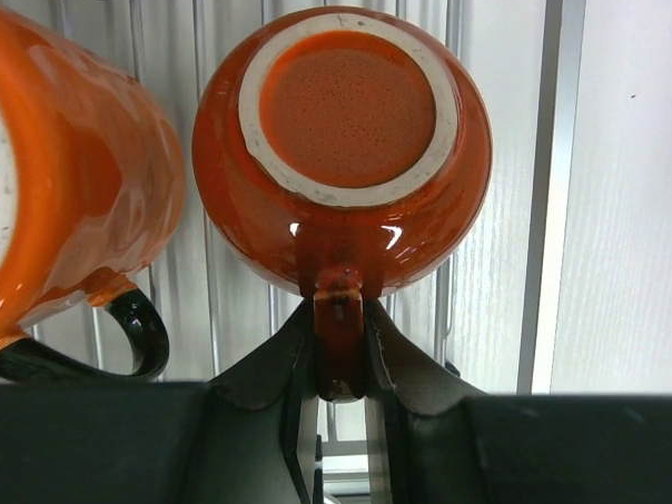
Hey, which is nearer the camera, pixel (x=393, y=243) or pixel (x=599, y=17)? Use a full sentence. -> Looking at pixel (x=393, y=243) and pixel (x=599, y=17), the camera sits closer to pixel (x=393, y=243).
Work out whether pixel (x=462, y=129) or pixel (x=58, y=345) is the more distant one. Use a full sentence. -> When pixel (x=462, y=129) and pixel (x=58, y=345) are compared by camera distance, the farther is pixel (x=58, y=345).
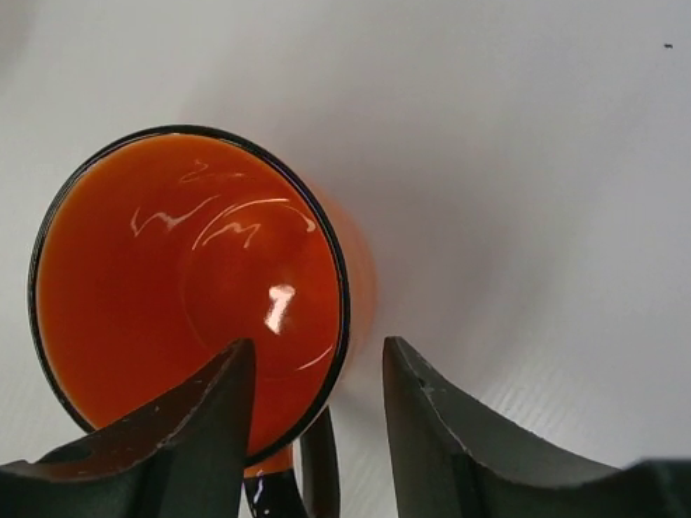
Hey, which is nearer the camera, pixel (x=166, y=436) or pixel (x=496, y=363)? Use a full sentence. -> Looking at pixel (x=166, y=436) and pixel (x=496, y=363), the camera sits closer to pixel (x=166, y=436).
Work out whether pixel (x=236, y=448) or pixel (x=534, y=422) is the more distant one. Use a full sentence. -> When pixel (x=236, y=448) and pixel (x=534, y=422) are compared by camera distance, the farther is pixel (x=534, y=422).
